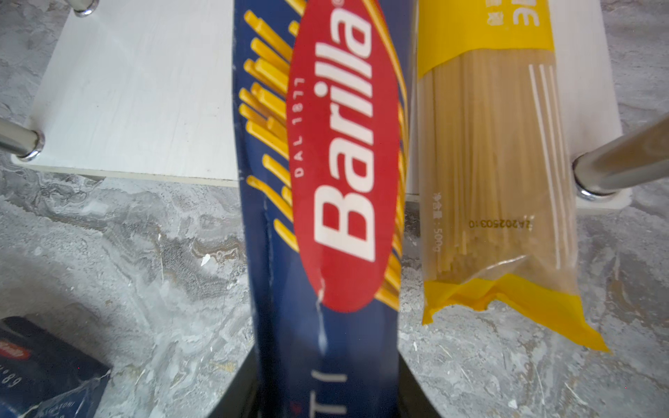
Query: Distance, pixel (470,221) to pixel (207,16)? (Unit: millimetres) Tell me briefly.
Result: In the real scene, pixel (470,221) and pixel (207,16) are separated by 281 mm, point to point.
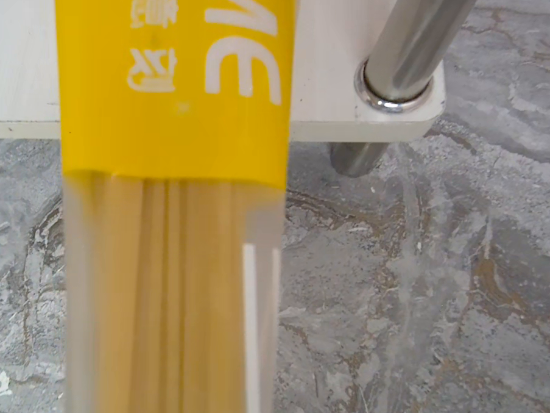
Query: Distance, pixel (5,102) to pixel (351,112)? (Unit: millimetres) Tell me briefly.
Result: In the real scene, pixel (5,102) and pixel (351,112) are separated by 170 mm, point to point.
